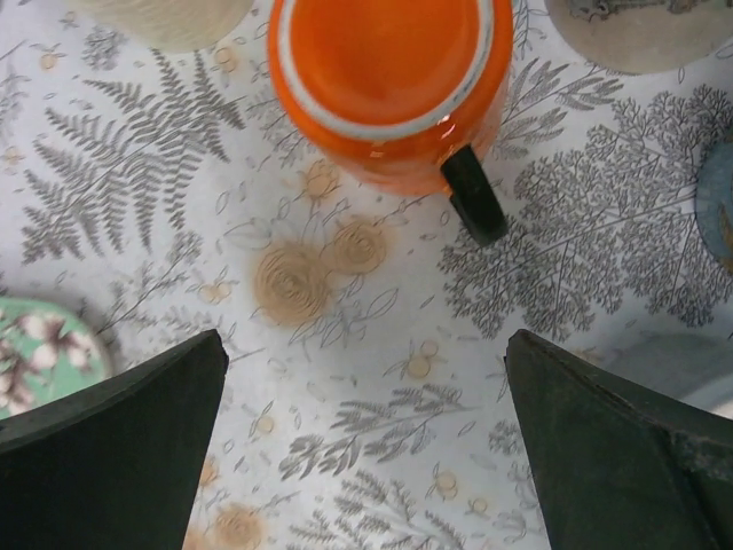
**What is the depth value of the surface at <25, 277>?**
Approx. 11.3 in.

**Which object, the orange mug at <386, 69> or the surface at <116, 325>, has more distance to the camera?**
The surface at <116, 325>.

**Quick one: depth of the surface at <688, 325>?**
Approx. 8.8 in.

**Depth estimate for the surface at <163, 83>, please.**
Approx. 10.4 in.

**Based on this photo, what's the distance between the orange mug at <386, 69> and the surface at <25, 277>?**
Approx. 10.0 in.

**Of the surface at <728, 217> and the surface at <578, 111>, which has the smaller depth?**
The surface at <728, 217>.

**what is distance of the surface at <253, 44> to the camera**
Approx. 10.0 in.

